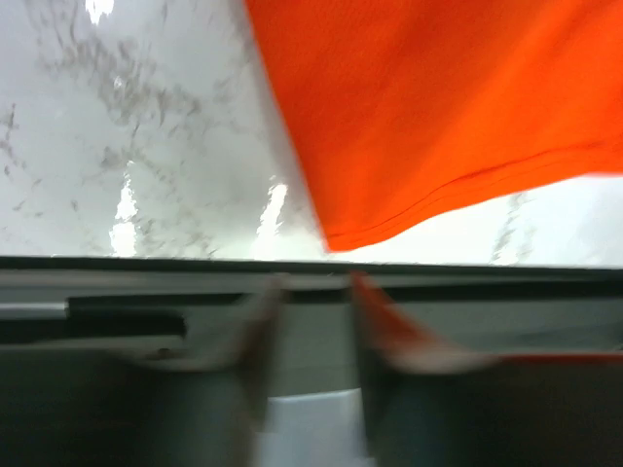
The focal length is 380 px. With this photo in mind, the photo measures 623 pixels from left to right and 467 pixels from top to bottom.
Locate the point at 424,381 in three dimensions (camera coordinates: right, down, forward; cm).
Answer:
(1.5, 2.0, 5.2)

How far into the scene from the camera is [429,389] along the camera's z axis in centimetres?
4.9

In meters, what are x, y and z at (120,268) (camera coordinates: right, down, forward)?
(-0.085, 0.014, 0.163)

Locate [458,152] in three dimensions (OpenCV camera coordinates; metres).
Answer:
(0.053, -0.031, 0.143)

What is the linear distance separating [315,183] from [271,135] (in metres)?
0.023

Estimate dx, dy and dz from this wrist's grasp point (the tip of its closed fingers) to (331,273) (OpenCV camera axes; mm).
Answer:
(9, 1, 48)

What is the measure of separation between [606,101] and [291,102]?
0.393 ft

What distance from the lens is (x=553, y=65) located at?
0.416ft

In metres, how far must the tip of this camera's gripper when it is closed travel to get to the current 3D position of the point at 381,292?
0.083

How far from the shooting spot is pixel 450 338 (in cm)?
27.6

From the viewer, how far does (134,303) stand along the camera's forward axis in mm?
179

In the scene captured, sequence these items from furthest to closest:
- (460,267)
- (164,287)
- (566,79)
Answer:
(460,267) → (164,287) → (566,79)

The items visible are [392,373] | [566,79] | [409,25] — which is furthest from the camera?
[566,79]

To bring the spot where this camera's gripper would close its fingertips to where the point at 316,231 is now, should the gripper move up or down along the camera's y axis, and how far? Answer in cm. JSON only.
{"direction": "up", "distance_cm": 2.0}

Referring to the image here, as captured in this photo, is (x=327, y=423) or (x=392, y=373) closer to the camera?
(x=392, y=373)

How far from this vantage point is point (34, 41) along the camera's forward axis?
0.097 m

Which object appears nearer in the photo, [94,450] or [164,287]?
[94,450]

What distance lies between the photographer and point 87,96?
0.357ft

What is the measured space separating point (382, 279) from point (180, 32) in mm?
154

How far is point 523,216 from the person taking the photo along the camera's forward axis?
19.5cm

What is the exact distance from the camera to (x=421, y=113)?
0.407ft

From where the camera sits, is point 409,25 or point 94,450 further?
point 409,25

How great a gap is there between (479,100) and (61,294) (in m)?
0.185

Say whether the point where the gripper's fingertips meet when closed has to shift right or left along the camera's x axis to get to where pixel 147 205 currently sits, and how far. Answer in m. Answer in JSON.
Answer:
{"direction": "left", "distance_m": 0.061}

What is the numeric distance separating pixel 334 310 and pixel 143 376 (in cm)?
18.2

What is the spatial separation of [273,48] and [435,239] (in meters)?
0.126

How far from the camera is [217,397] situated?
0.064 metres
